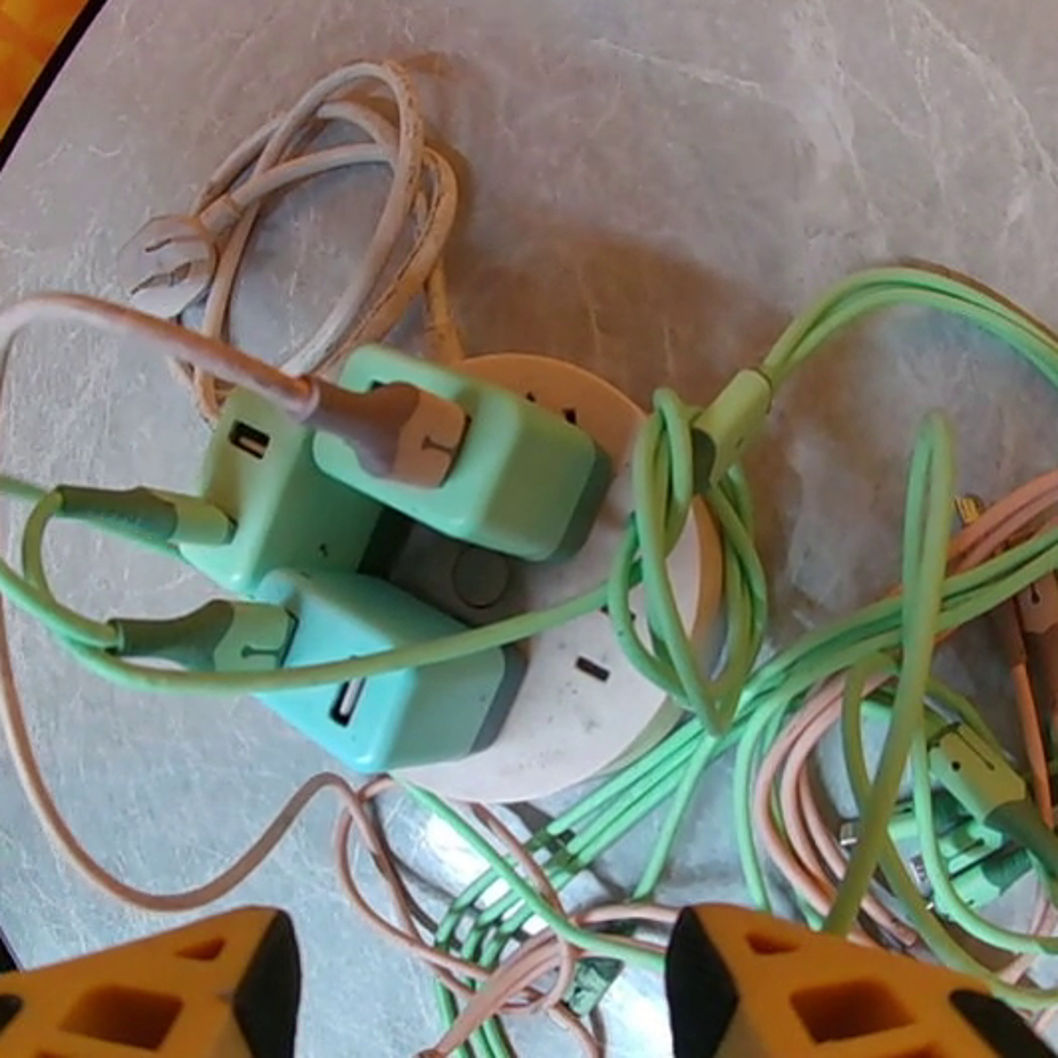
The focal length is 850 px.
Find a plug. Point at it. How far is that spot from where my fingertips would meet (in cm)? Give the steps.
Where the fingertips would meet: pixel (496, 916), depth: about 9.0 cm
Plug: pixel (528, 480), depth: about 14.3 cm
Ahead = object depth - fingertip depth = 14.3 - 9.0 = 5.3 cm
Right of the fingertips: about 0.6 cm
Down from the fingertips: about -5.2 cm
Distance = sqrt(ahead^2 + right^2 + down^2) = sqrt(5.3^2 + 0.6^2 + (-5.2)^2) = 7.4 cm
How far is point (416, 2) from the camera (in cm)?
26.7
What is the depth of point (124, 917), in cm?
26.5
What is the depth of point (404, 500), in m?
0.141
